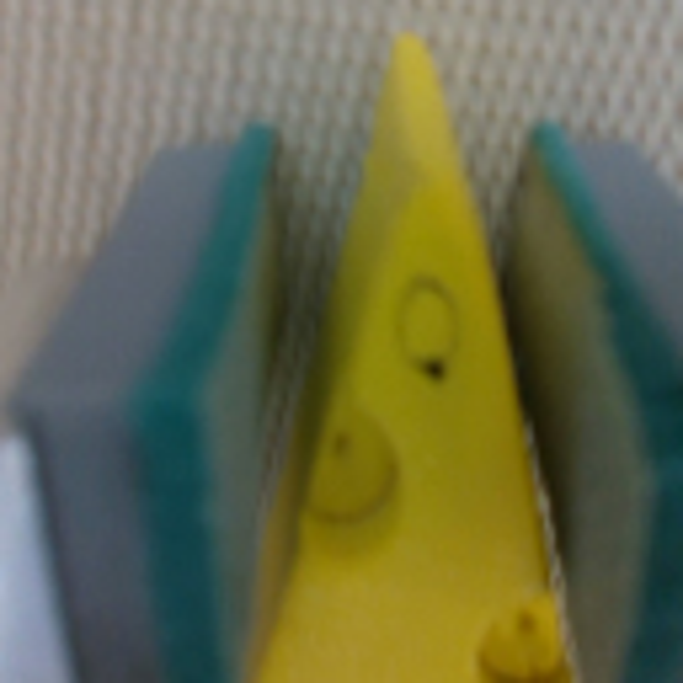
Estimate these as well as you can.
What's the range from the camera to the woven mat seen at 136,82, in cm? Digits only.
8
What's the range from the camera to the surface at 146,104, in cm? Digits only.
9
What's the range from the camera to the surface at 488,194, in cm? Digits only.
9
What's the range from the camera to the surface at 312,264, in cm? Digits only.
9
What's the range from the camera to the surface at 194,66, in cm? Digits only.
8
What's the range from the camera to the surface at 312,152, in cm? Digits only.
9
